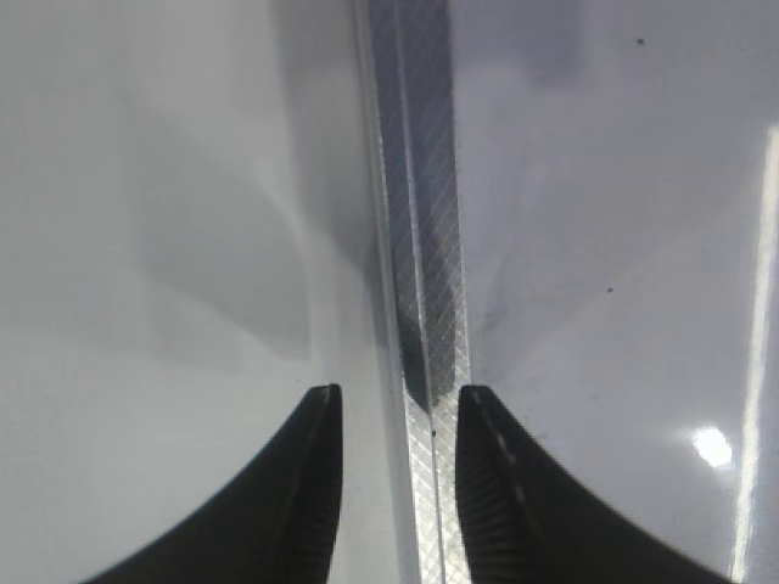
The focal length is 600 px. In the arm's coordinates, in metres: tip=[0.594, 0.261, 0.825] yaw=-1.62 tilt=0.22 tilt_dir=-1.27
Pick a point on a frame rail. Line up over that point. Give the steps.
Frame rail: pixel (421, 243)
Spot straight below the gripper: (377, 382)
Gap right in the image: about 0.010 m
Gap up in the image: about 0.035 m
Image right, in the arm's axes = (cos(yaw), sin(yaw)) = (cos(-1.62), sin(-1.62)) = (-0.049, -0.999)
Image up, in the arm's axes = (-sin(yaw), cos(yaw)) = (0.999, -0.049)
Move = gap right * image right + gap up * image up = 0.010 * (-0.049, -0.999) + 0.035 * (0.999, -0.049) = (0.034, -0.012) m
Goal = tip + move = (0.594, 0.261) + (0.034, -0.012) = (0.628, 0.249) m
Length of the move = sqrt(0.034^2 + (-0.012)^2) = 0.036 m
Lined up already (within 0.02 m)? 0.036 >= 0.02, so no
